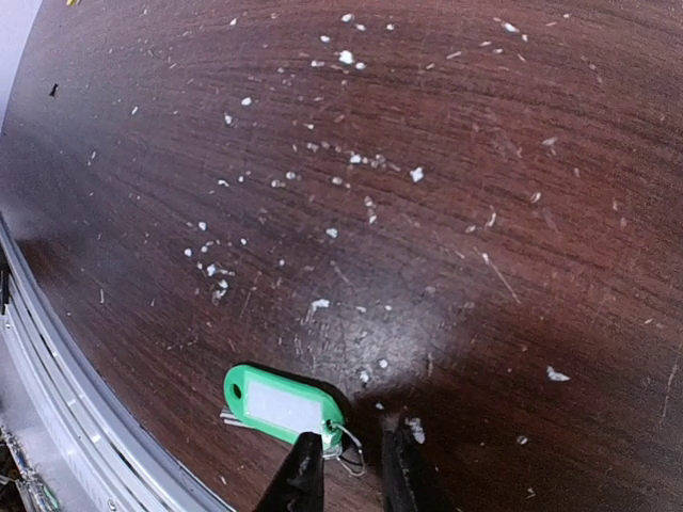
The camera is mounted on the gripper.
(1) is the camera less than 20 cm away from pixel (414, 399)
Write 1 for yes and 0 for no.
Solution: 1
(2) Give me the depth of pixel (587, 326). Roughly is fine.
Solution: 7 cm
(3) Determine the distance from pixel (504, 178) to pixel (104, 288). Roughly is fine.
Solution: 20 cm
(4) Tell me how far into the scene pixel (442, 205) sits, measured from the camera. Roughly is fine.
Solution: 9 cm
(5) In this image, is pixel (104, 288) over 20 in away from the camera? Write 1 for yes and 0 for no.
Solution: 0
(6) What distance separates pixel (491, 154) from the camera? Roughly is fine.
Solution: 8 cm
